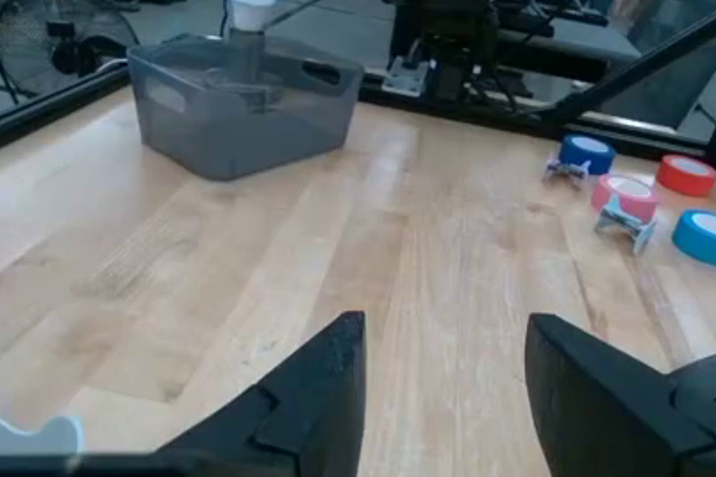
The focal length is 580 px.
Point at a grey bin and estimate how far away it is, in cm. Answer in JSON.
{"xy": [247, 99], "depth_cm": 47.5}
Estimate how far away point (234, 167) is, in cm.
49.4
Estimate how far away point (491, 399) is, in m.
0.322
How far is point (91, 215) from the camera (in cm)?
41.6
